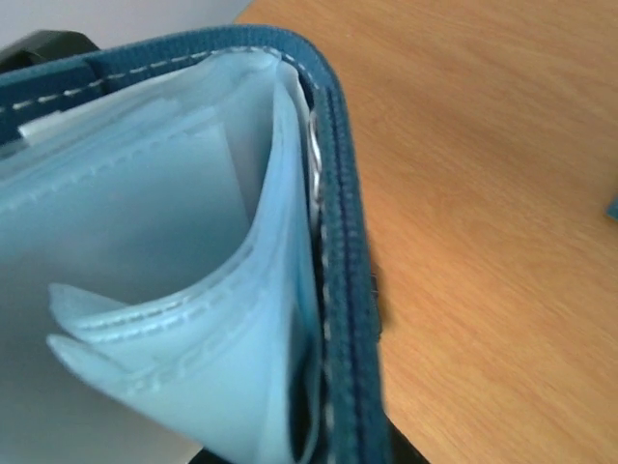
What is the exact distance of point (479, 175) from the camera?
38.6 cm

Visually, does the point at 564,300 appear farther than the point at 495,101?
No

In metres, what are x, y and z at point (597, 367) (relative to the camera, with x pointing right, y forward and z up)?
(0.236, 0.305, -0.113)

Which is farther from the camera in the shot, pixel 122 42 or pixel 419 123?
pixel 122 42

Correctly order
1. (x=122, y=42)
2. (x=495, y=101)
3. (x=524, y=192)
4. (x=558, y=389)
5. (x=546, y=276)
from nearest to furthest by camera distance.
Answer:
(x=558, y=389), (x=546, y=276), (x=524, y=192), (x=495, y=101), (x=122, y=42)

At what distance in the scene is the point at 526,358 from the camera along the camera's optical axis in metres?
0.323

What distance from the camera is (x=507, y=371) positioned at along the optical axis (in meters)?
0.325

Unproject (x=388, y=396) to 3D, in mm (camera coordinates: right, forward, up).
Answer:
(76, 351, -155)

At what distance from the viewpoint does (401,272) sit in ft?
1.254

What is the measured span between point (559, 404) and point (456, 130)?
0.896 ft

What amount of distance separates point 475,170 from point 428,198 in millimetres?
55

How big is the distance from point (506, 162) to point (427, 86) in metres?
0.129

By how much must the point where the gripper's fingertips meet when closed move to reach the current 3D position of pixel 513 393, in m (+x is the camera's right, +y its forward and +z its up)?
(0.175, 0.224, -0.106)

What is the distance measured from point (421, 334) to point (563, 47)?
33.6cm

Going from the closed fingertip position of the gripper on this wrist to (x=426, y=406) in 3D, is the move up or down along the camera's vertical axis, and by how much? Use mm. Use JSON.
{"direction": "down", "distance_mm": 125}

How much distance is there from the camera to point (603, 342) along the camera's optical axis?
309 millimetres

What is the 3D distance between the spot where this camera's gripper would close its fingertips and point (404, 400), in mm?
292

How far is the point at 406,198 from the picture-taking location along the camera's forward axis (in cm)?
40.5

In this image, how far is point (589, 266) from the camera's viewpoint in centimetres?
32.9

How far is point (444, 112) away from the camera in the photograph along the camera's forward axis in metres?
0.420

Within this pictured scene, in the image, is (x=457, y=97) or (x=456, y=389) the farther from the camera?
(x=457, y=97)

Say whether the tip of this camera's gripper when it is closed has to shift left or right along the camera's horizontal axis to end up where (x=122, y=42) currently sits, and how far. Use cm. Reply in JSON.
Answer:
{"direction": "left", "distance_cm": 27.5}

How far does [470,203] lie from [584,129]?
0.421ft

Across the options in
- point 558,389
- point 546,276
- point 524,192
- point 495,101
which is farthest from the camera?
point 495,101

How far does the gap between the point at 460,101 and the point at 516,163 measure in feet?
0.310

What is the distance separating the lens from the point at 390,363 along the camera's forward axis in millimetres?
359

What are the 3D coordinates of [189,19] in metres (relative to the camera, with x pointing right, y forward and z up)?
(-0.189, 0.610, 0.339)
